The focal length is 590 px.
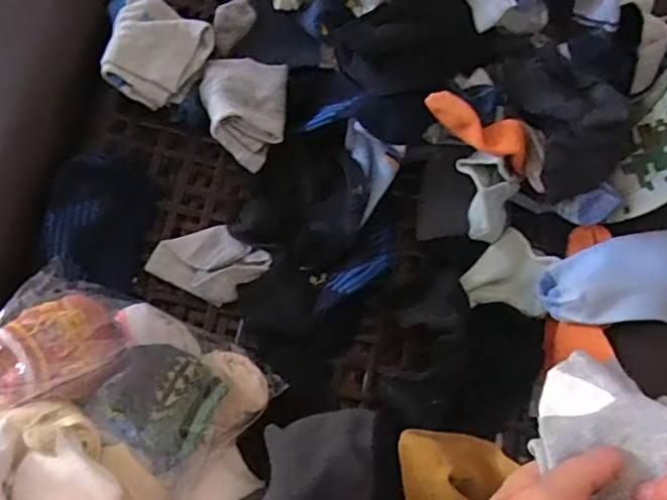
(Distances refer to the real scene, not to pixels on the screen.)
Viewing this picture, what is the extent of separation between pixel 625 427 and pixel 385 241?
25.6 cm

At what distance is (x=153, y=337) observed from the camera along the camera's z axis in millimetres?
450

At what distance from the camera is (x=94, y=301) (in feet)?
1.521

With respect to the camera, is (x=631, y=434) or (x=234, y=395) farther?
(x=234, y=395)

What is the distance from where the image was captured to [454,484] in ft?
1.472

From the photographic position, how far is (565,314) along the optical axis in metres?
0.473

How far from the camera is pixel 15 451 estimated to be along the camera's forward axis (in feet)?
1.259

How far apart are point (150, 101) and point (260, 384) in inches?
10.90

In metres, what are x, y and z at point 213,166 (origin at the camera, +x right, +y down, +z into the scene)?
(-0.116, -0.081, 0.565)

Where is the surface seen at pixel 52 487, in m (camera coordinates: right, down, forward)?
(-0.179, 0.152, 0.370)

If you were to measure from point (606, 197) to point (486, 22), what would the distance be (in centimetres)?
17.3

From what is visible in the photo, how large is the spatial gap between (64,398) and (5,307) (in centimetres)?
8.3

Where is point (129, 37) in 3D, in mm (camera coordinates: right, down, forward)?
(-187, -195, 534)

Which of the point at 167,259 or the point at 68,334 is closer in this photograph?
the point at 68,334

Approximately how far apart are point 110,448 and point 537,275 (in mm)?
370

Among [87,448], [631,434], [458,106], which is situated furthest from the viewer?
[458,106]

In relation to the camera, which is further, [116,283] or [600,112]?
[116,283]

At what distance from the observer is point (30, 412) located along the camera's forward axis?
40.8 cm

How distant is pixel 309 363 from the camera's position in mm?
520

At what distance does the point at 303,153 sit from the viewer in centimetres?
56.0

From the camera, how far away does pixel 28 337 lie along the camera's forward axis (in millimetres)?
428

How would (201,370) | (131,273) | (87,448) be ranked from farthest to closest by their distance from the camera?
(131,273) → (201,370) → (87,448)

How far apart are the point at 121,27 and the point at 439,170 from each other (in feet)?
1.052
